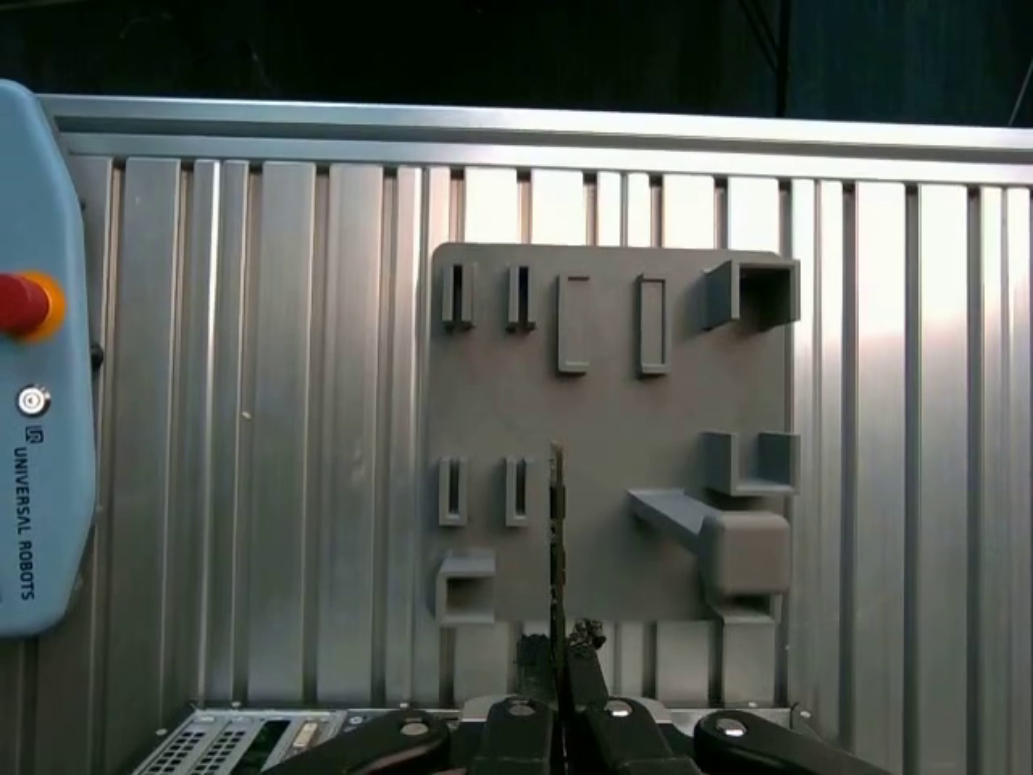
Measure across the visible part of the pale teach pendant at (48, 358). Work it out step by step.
Real size ≈ 26.7 cm
Opposite edges: (48, 123), (48, 627)
Size in pixels = 627 - 123 = 504 px
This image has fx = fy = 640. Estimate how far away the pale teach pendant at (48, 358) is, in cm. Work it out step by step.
Distance = focal length · real size / size in pixels = 640 · 26.7 / 504 = 33.9 cm
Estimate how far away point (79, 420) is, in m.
0.33
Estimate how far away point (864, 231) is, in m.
0.39
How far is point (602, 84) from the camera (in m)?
1.18
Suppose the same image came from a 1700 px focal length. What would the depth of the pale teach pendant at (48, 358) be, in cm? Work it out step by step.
Distance = focal length · real size / size in pixels = 1700 · 26.7 / 504 = 90.1 cm
